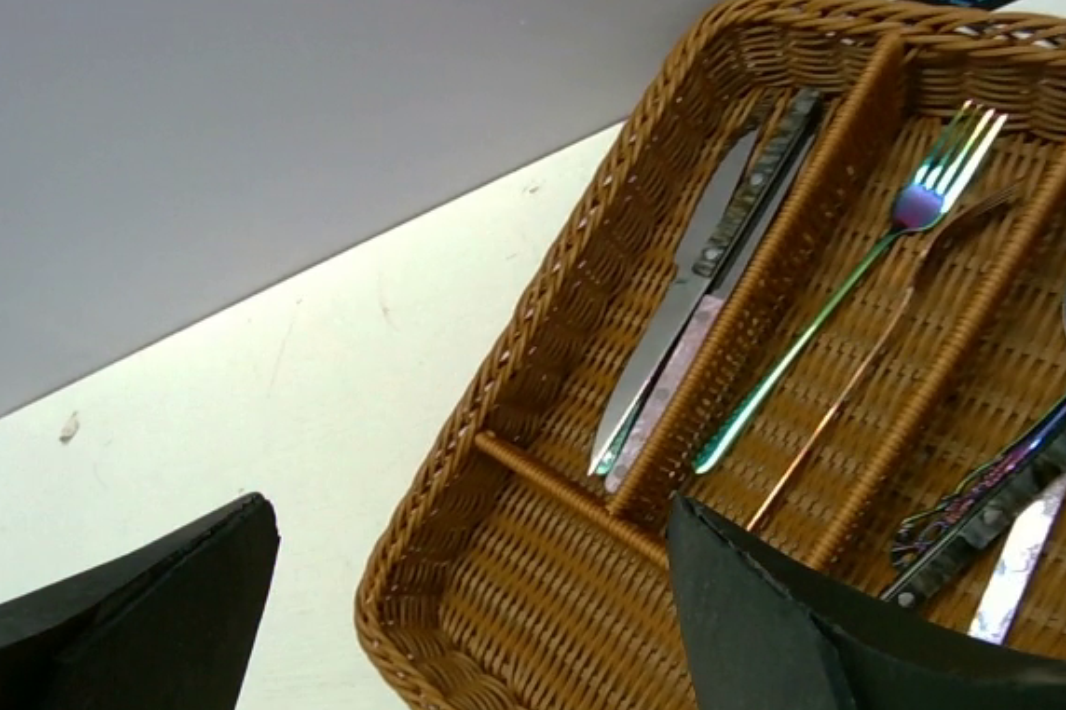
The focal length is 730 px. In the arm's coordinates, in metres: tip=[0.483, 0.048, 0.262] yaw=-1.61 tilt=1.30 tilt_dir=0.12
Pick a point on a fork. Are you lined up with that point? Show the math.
Fork: at (958, 151)
Spot straight below the gripper: (748, 628)
Offset right in the picture ≈ 0.127 m
Offset up in the picture ≈ 0.207 m
Picture right, in the arm's axes = (cos(yaw), sin(yaw)) = (cos(-1.61), sin(-1.61)) = (-0.039, -0.999)
Picture up, in the arm's axes = (-sin(yaw), cos(yaw)) = (0.999, -0.039)
Move = offset right × picture right + offset up × picture up = 0.127 × (-0.039, -0.999) + 0.207 × (0.999, -0.039) = (0.202, -0.135) m
New position = tip + move = (0.483, 0.048) + (0.202, -0.135) = (0.685, -0.087) m
Length of the move = √(0.202² + (-0.135)²) = 0.243 m
Lined up (within 0.02 m)? 0.243 ≥ 0.02, so no
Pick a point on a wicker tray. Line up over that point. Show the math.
Wicker tray: at (515, 615)
Spot straight below the gripper: (748, 628)
Offset right in the picture ≈ -0.123 m
Offset up in the picture ≈ 0.013 m
Picture right, in the arm's axes = (cos(yaw), sin(yaw)) = (cos(-1.61), sin(-1.61)) = (-0.039, -0.999)
Picture up, in the arm's axes = (-sin(yaw), cos(yaw)) = (0.999, -0.039)
Move = offset right × picture right + offset up × picture up = -0.123 × (-0.039, -0.999) + 0.013 × (0.999, -0.039) = (0.018, 0.122) m
New position = tip + move = (0.483, 0.048) + (0.018, 0.122) = (0.501, 0.170) m
Length of the move = √(0.018² + 0.122²) = 0.123 m
Lined up to begin with (within 0.02 m)? 0.123 ≥ 0.02, so no
